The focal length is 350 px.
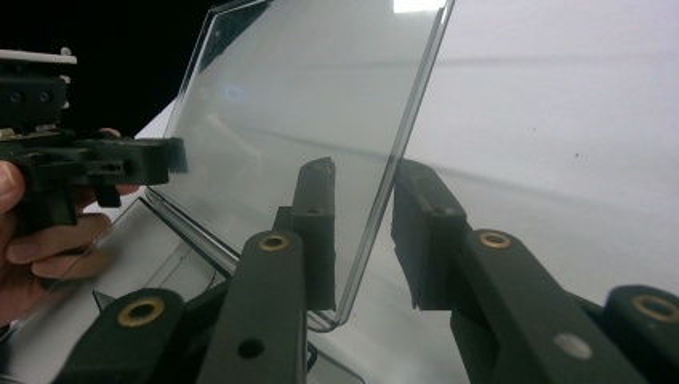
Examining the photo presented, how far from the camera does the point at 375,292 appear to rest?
0.147m

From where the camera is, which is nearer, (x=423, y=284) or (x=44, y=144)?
(x=423, y=284)

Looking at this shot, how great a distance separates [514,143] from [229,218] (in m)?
0.136

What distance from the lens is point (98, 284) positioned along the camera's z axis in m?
0.211

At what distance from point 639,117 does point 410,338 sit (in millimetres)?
127

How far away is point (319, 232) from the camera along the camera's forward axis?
2.97 inches

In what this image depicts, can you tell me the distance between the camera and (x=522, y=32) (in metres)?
0.207

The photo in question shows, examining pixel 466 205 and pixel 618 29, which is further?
pixel 618 29

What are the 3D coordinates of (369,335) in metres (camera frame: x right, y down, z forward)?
(0.012, 0.056, 0.136)

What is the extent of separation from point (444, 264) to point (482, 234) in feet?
0.035

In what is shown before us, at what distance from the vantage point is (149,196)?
209 millimetres

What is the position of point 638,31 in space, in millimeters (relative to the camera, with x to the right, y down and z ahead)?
(143, -77, 166)

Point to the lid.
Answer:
[305, 96]

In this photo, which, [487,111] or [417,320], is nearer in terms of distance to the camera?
[417,320]

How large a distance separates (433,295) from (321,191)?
0.036 m

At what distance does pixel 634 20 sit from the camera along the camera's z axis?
171 mm

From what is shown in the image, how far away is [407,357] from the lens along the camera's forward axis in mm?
124

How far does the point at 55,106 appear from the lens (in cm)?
23.8
